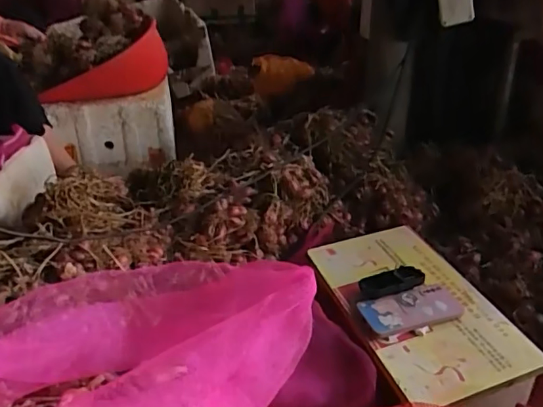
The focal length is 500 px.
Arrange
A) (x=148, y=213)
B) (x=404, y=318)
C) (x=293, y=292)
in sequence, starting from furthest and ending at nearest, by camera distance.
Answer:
(x=148, y=213) > (x=404, y=318) > (x=293, y=292)

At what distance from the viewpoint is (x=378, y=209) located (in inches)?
45.34

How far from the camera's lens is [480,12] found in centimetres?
123.9

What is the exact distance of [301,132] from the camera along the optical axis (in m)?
1.332

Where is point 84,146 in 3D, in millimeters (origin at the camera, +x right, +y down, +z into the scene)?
(-566, -172, 1529)

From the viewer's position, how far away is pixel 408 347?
77.9 cm

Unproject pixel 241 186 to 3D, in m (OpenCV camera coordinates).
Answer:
(-0.064, -0.036, 1.092)

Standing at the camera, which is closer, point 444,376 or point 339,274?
point 444,376

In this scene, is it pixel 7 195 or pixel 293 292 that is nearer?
pixel 293 292

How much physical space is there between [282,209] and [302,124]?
1.203 feet

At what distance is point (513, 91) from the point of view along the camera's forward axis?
56.47 inches

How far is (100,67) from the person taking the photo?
136.0 centimetres

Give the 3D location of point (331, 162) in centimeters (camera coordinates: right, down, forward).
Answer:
(15.3, -10.5, 128.5)

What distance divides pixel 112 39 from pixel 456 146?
107.6 centimetres

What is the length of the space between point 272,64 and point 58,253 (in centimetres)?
134.1

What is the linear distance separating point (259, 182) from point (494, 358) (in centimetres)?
57.1

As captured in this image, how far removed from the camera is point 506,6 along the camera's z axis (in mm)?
1232

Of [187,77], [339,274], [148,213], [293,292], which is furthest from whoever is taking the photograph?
[187,77]

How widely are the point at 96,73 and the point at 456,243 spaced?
1035 millimetres

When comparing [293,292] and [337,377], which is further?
[337,377]

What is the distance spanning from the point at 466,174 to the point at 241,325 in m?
1.144

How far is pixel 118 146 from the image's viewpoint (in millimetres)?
1539

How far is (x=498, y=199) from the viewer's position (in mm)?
1276
